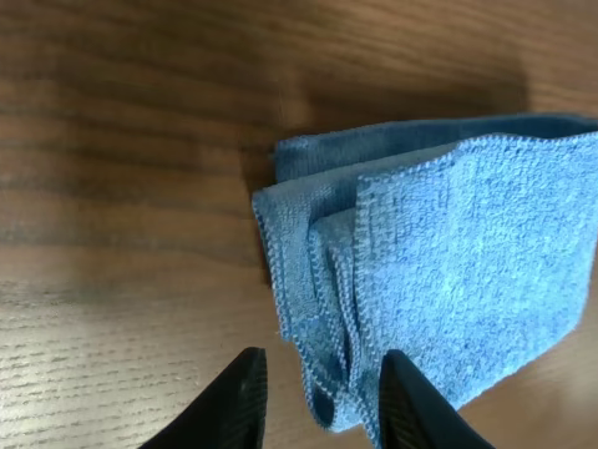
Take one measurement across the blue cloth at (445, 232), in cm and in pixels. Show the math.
Physical size ≈ 12.1 cm
Opposite edges: (428, 121), (472, 399)
Size in pixels = √((472 − 428)² + (399 − 121)²) = 281 px
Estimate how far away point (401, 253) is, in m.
0.135
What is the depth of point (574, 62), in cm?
23.5
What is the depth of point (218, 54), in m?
0.141
